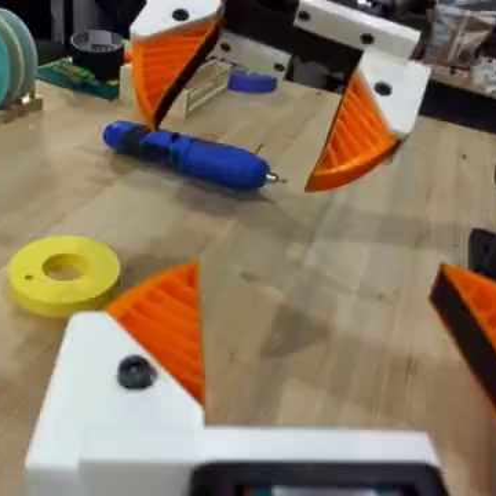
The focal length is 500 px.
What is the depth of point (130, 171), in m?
0.593
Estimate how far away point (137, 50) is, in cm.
30.6
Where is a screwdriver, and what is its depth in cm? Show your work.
Location: (185, 155)
Edge pixels: (102, 135), (277, 178)
Size in the image = sqrt((277 - 102)**2 + (178 - 135)**2) = 180 px
Actual size ~ 22.1 cm
Depth = focal length * actual size / size in the image = 500 * 22.1 / 180 = 61.4 cm
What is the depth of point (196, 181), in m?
0.593
